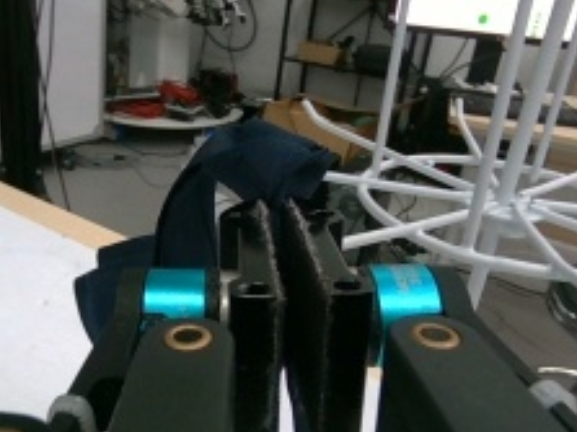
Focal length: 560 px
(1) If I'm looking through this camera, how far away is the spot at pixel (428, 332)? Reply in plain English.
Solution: I'd estimate 7 centimeters.
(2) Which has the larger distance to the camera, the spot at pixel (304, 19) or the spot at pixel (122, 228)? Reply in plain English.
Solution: The spot at pixel (304, 19), I'd say.
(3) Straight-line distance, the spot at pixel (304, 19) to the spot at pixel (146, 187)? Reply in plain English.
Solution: My estimate is 153 centimeters.
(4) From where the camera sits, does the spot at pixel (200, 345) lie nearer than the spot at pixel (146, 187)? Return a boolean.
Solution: true
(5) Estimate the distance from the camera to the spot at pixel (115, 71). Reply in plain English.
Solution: It's 300 centimeters away.
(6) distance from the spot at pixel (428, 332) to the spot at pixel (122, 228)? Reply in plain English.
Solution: My estimate is 200 centimeters.
